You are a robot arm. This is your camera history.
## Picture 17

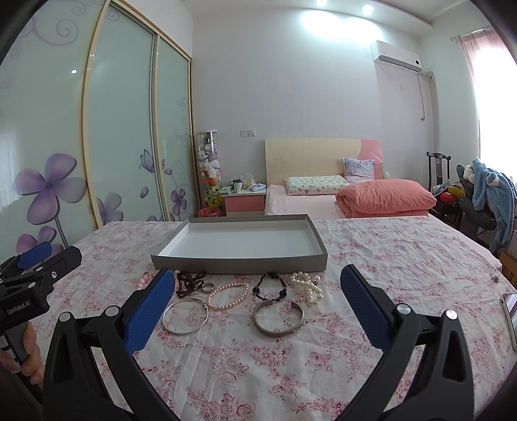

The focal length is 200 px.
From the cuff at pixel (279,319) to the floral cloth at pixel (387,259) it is 25.3cm.
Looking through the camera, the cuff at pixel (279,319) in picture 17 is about 23.5cm away.
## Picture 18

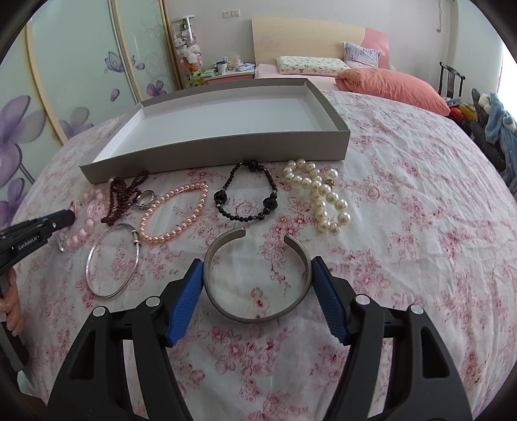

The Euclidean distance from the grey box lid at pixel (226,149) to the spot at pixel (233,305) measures 13.3cm.
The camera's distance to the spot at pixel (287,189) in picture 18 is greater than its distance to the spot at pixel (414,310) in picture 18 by 11.3cm.
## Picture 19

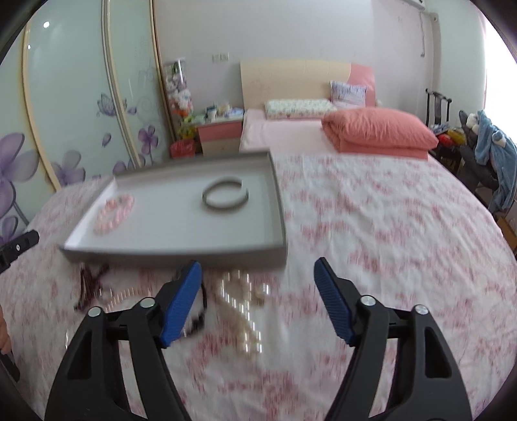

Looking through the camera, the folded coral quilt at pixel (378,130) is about 88.8cm away.
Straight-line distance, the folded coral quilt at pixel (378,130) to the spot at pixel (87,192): 127.0cm.
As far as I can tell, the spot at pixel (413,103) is 176.8cm from the camera.
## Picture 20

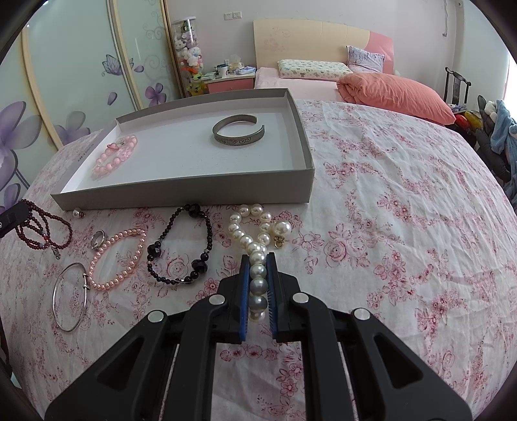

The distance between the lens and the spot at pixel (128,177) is 20.6cm.
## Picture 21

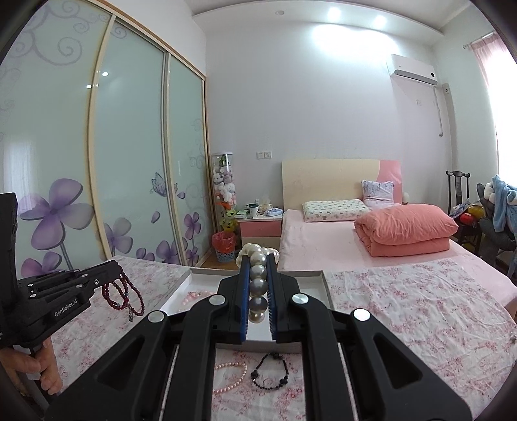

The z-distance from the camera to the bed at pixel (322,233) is 155.1cm.
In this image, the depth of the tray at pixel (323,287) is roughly 38.7cm.
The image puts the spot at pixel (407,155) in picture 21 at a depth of 195.3cm.
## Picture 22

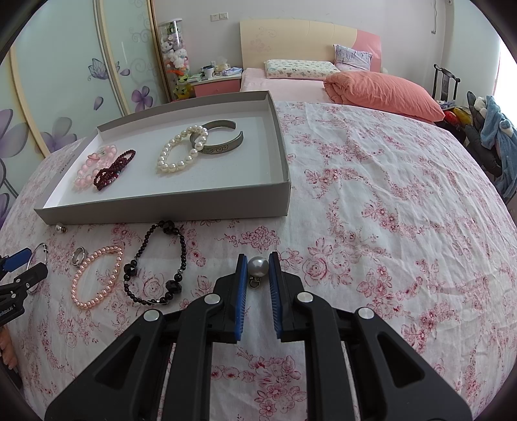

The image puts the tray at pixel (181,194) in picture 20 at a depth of 15.2cm.
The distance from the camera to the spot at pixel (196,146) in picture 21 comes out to 209.6cm.
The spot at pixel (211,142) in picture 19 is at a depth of 188.8cm.
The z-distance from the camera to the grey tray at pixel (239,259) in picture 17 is 32.4cm.
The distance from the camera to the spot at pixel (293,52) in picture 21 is 190.9cm.
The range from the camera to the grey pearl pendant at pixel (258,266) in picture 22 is 12.1cm.
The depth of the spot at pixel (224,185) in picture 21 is 222.4cm.
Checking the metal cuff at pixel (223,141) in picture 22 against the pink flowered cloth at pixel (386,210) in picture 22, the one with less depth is the pink flowered cloth.
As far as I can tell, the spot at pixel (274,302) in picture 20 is 7.9cm from the camera.
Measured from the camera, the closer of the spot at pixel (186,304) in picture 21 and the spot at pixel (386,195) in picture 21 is the spot at pixel (186,304) in picture 21.
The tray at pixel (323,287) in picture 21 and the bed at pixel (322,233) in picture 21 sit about 122.5cm from each other.
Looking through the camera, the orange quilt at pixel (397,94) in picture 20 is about 72.7cm away.
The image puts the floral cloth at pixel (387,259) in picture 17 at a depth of 32.8cm.
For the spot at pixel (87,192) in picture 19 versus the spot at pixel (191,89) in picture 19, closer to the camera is the spot at pixel (87,192) in picture 19.
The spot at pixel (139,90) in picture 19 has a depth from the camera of 134.9cm.
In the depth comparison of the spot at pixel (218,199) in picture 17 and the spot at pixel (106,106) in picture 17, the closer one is the spot at pixel (106,106) in picture 17.
